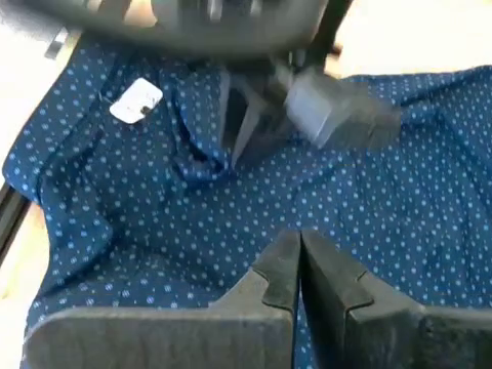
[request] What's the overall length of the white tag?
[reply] Along its longest axis, the white tag measures 5.2 cm.
